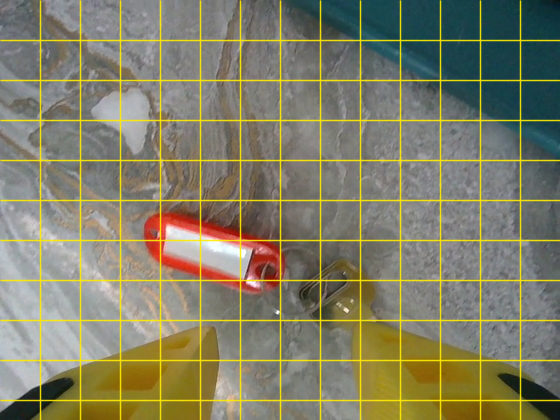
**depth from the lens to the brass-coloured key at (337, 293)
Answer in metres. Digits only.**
0.119

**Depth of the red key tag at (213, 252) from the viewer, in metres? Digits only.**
0.113

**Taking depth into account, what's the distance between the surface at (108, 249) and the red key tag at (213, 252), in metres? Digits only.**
0.039

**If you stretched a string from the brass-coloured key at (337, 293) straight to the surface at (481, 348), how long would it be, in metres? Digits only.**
0.056

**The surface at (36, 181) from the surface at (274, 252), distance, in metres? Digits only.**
0.086

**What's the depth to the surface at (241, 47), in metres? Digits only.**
0.114

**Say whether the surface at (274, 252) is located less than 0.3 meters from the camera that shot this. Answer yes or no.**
yes

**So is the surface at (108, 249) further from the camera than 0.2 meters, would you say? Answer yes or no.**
no

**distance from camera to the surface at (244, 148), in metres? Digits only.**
0.116

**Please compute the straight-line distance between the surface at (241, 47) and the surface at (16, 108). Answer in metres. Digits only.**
0.080

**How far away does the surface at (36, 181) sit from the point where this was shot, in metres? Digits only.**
0.117

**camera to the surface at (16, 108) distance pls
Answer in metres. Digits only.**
0.115

